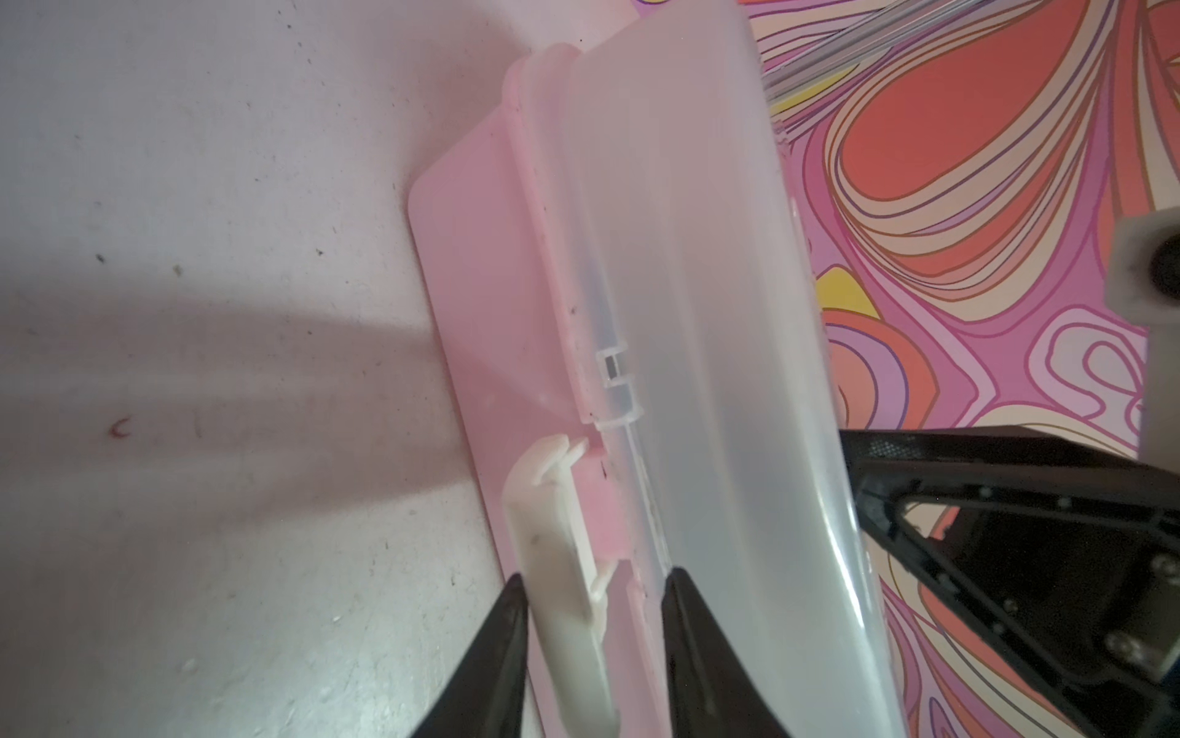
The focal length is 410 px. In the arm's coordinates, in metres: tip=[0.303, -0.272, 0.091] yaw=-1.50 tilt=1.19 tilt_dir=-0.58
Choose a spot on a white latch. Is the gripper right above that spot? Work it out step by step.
White latch: at (555, 531)
Spot straight below the gripper: (385, 582)
Offset right in the image ≈ -0.015 m, ignoring height (the point only appears right of the landing spot because of the viewpoint)
Offset up in the image ≈ 0.013 m
Image right, in the arm's axes = (cos(yaw), sin(yaw)) = (cos(-1.50), sin(-1.50)) = (0.071, -0.997)
Image up, in the arm's axes = (-sin(yaw), cos(yaw)) = (0.997, 0.071)
Move = offset right * image right + offset up * image up = -0.015 * (0.071, -0.997) + 0.013 * (0.997, 0.071) = (0.012, 0.016) m
Goal = tip + move = (0.303, -0.272) + (0.012, 0.016) = (0.315, -0.256) m
Length of the move = sqrt(0.012^2 + 0.016^2) = 0.02000 m
Lined up (within 0.02 m)? 0.02000 >= 0.02, so no
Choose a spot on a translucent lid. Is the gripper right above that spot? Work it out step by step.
Translucent lid: at (690, 320)
Spot straight below the gripper: (385, 582)
Offset right in the image ≈ 0.012 m
Offset up in the image ≈ 0.064 m
Image right, in the arm's axes = (cos(yaw), sin(yaw)) = (cos(-1.50), sin(-1.50)) = (0.071, -0.997)
Image up, in the arm's axes = (-sin(yaw), cos(yaw)) = (0.997, 0.071)
Move = offset right * image right + offset up * image up = 0.012 * (0.071, -0.997) + 0.064 * (0.997, 0.071) = (0.065, -0.007) m
Goal = tip + move = (0.303, -0.272) + (0.065, -0.007) = (0.368, -0.279) m
Length of the move = sqrt(0.065^2 + (-0.007)^2) = 0.065 m
Lined up (within 0.02 m)? 0.065 >= 0.02, so no
